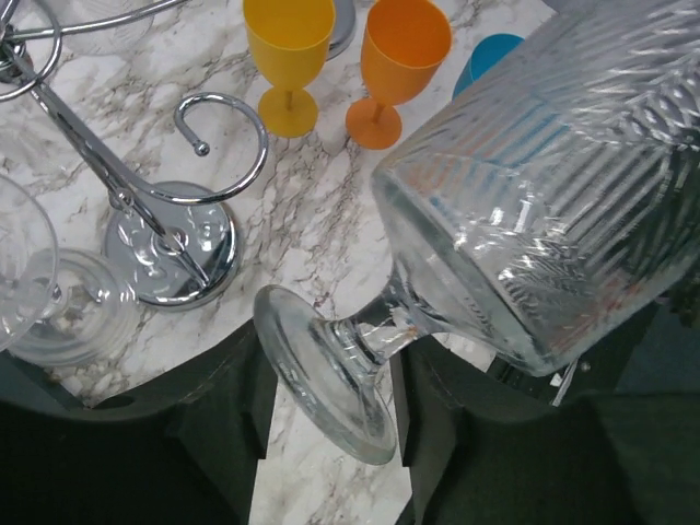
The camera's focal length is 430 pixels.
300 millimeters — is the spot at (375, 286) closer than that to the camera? no
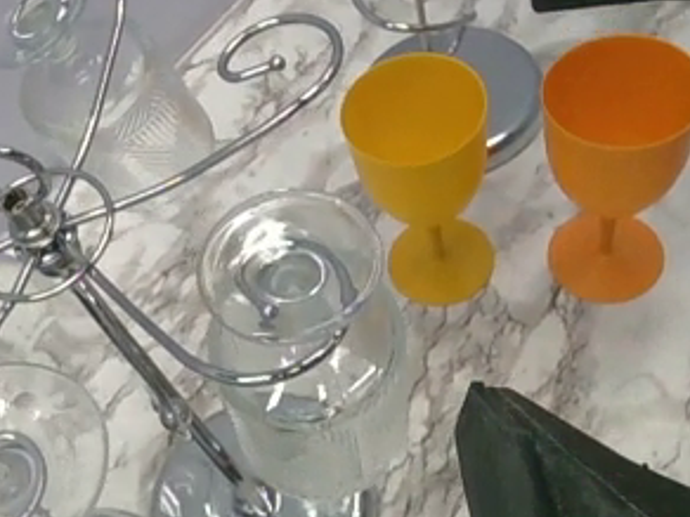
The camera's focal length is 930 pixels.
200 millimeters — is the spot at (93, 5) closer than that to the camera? no
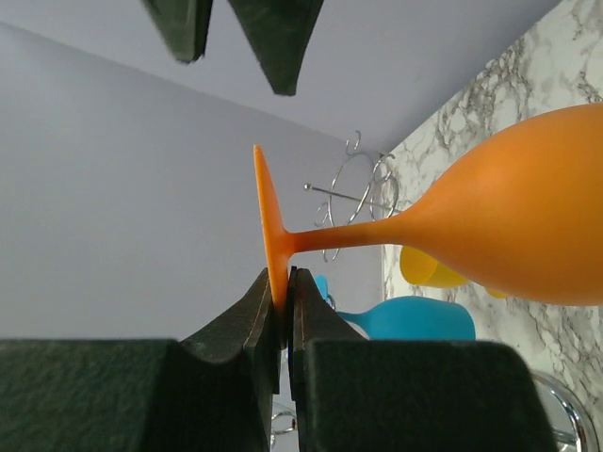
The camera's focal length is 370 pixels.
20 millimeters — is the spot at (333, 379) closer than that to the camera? no
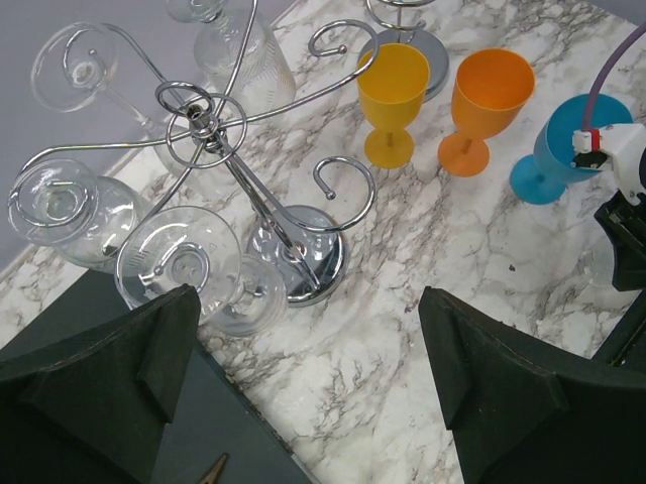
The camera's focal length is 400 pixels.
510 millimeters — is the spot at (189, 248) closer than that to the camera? yes
